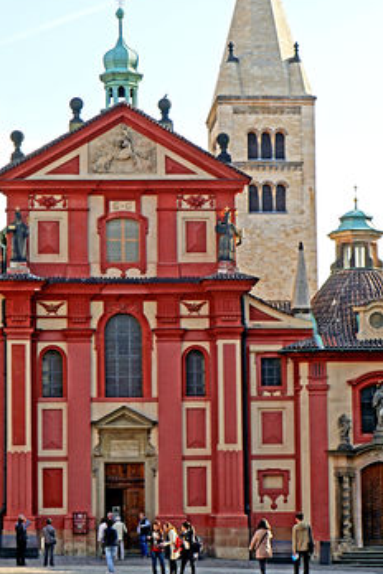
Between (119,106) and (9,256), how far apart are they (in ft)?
21.1

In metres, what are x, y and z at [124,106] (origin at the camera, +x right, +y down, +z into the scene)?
(-2.31, -6.25, 55.19)

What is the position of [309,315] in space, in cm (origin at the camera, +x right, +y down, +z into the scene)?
(409, 100, 5563)

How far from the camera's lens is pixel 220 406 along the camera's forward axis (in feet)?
179

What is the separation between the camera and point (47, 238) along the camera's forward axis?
5495 centimetres

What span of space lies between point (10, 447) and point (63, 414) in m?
2.22

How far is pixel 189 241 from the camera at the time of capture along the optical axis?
5555cm

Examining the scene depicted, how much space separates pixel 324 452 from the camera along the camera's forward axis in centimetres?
5451

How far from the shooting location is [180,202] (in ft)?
182

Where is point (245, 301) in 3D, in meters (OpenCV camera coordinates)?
(1.85, 0.48, 55.44)

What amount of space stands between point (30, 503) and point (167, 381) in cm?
620

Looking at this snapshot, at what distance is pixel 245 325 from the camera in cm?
5522

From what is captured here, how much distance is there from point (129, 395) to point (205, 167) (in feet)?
27.2

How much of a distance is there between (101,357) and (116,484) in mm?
4342

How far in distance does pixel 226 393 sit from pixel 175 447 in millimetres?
2554

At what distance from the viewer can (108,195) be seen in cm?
5510

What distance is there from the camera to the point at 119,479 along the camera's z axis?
54.7 metres

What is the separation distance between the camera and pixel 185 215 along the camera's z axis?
55518 mm
